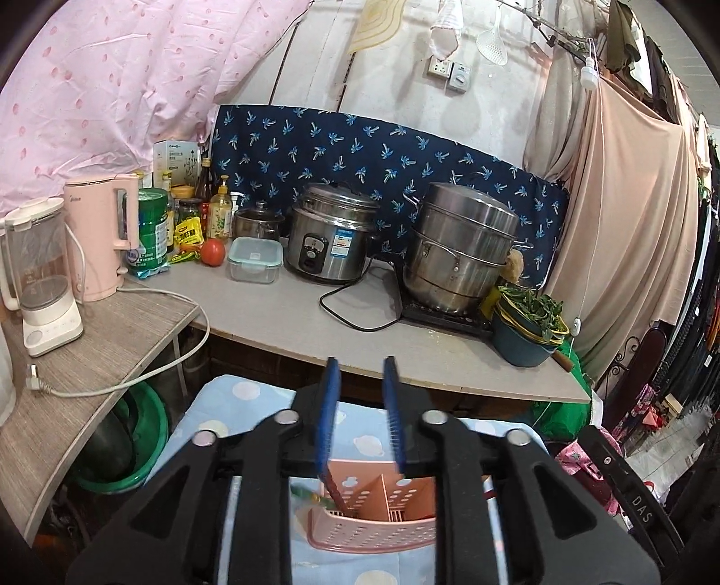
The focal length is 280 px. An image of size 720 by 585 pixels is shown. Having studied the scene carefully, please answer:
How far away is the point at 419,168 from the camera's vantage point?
88.3cm

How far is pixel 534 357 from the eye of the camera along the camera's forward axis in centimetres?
61.5

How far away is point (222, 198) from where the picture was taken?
2.561 ft

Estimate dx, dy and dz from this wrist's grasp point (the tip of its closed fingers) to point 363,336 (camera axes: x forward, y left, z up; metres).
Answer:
(0.474, -0.007, -0.063)

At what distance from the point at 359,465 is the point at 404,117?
1.092 m

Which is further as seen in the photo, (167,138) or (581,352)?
(581,352)

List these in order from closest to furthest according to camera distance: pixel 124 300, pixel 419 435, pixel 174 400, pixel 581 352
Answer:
1. pixel 419 435
2. pixel 124 300
3. pixel 174 400
4. pixel 581 352

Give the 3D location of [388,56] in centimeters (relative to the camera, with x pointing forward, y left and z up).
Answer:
(79.4, -10.7, 92.9)

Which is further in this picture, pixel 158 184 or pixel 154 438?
pixel 158 184

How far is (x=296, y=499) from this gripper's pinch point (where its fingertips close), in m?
0.284

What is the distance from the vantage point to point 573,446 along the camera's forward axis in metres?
0.639

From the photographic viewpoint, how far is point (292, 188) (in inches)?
37.70

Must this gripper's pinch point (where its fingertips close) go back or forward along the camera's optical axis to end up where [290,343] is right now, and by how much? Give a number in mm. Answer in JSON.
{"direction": "forward", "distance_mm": 385}

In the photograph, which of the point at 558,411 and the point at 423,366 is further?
the point at 558,411

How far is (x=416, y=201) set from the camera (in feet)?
3.075

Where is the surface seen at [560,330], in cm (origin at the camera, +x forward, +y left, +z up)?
(58.1, -52.1, -10.2)

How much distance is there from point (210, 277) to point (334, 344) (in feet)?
1.233

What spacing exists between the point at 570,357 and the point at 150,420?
140.3 centimetres

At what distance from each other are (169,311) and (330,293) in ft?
1.347

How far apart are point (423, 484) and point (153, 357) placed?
0.419 m

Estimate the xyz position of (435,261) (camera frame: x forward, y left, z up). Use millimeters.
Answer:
(667, -184, 76)

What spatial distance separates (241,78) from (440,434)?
48.40 inches

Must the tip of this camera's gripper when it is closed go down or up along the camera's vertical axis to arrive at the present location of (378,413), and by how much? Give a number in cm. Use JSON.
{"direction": "down", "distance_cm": 18.0}

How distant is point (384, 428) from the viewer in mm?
423

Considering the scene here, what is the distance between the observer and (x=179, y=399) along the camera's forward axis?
55.0 centimetres

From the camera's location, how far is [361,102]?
0.886 metres

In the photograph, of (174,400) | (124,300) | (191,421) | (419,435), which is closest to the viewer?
(419,435)
